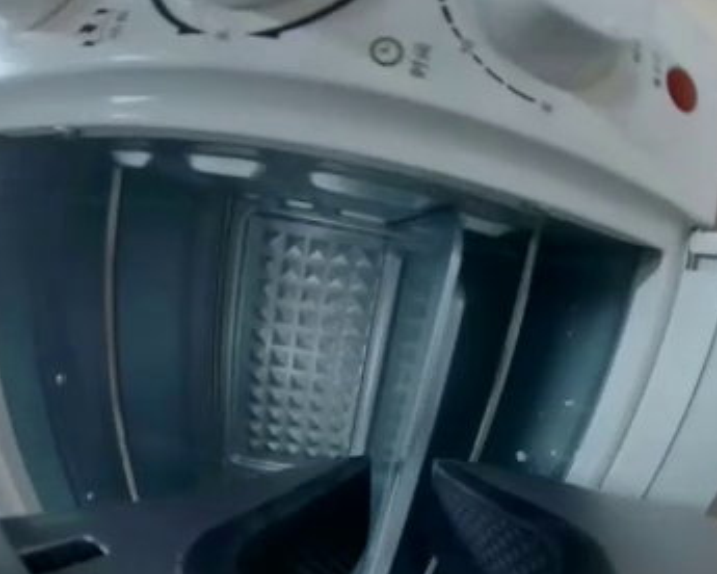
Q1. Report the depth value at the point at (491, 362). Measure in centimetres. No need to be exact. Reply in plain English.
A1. The distance from the camera to the point at (491, 362) is 13 cm.

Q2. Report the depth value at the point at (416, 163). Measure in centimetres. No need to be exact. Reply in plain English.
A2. The distance from the camera to the point at (416, 163) is 6 cm.

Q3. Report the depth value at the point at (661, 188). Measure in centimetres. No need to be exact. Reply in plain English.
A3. The distance from the camera to the point at (661, 188) is 5 cm.

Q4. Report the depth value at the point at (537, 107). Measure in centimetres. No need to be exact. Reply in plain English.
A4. The distance from the camera to the point at (537, 107) is 5 cm.

